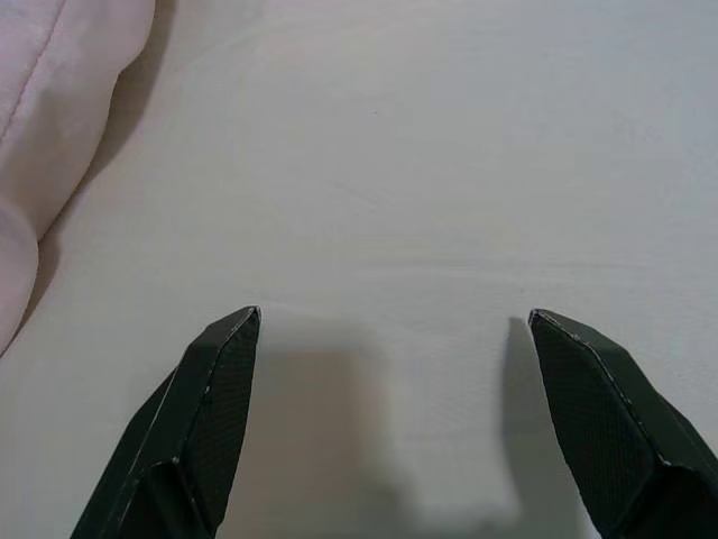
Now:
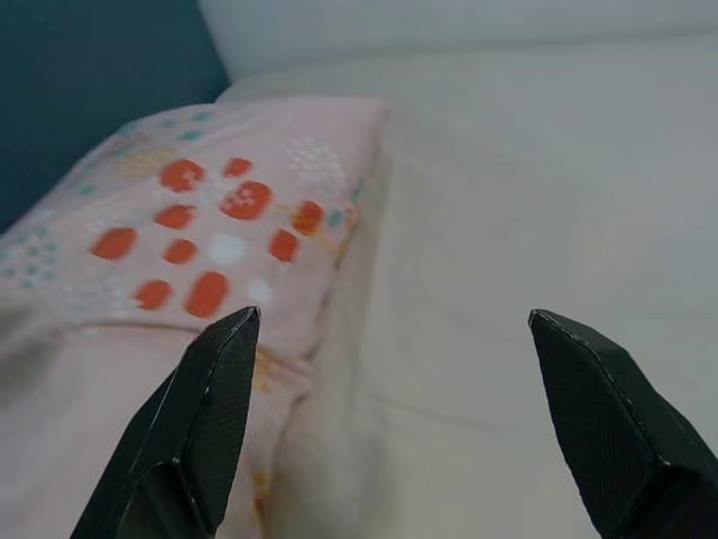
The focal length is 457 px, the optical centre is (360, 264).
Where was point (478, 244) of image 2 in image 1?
out of view
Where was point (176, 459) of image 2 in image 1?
on the gripper
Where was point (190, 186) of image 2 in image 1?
out of view
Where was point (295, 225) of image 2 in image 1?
out of view
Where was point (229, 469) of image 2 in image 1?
on the gripper
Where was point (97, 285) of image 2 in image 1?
out of view
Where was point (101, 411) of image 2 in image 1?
out of view
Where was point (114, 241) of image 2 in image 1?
out of view
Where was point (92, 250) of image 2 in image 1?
out of view
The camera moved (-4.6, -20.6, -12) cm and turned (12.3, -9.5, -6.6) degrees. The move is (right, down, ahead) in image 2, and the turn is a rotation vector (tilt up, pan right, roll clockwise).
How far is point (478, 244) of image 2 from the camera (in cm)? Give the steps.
In image 1: out of view, so can't triangulate
Depth by eye ~ 47.7 cm
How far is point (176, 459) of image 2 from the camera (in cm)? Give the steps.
In image 1: it moves with the camera, so can't triangulate
Depth by eye ~ 6.6 cm
